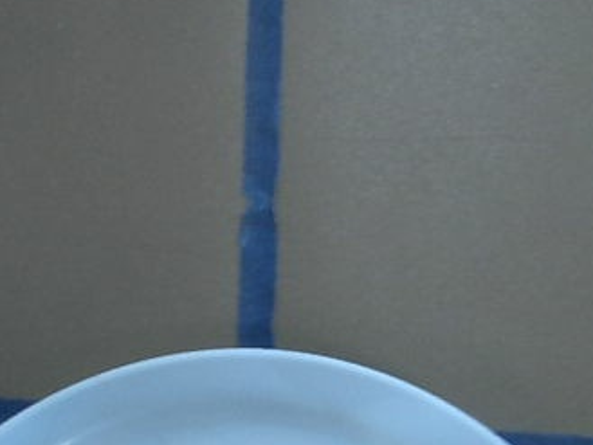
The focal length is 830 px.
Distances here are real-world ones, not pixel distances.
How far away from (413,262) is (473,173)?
31 millimetres

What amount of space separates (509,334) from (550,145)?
5.6 cm

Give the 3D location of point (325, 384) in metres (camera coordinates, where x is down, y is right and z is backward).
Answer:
(0.038, 0.007, -0.193)

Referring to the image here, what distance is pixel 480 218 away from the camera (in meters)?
0.228

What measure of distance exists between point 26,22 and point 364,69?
9.3 centimetres

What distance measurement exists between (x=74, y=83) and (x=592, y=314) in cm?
15.0

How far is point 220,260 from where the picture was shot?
21.4 centimetres

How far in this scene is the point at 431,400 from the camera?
19.1cm

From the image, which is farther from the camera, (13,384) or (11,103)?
(11,103)

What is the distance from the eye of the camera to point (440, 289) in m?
0.221

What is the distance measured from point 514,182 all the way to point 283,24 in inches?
3.03

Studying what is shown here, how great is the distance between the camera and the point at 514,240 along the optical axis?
228 millimetres

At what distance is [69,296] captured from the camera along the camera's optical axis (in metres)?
0.206

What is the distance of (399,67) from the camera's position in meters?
0.239

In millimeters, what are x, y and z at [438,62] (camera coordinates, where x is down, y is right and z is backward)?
(-44, 39, -241)

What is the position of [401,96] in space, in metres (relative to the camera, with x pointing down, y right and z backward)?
(-0.034, 0.029, -0.236)

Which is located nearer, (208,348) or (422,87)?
(208,348)

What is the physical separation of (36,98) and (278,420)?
0.346 ft

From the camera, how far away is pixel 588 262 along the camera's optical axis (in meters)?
0.229

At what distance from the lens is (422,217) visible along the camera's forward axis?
22.6 centimetres

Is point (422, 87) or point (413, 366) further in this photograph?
point (422, 87)
